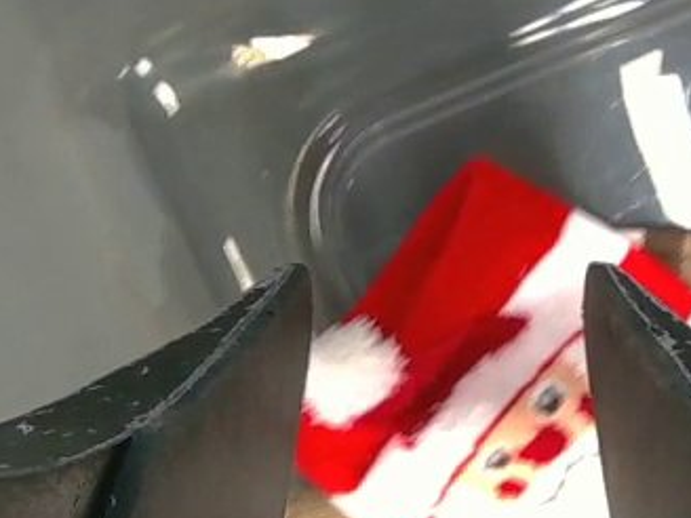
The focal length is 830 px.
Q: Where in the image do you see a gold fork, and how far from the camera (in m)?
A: I can't spot any gold fork.
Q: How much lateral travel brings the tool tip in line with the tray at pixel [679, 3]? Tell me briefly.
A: For the tray at pixel [679, 3]: 0.047 m to the right.
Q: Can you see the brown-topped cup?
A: No.
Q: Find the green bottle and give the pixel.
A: This photo doesn't show any green bottle.
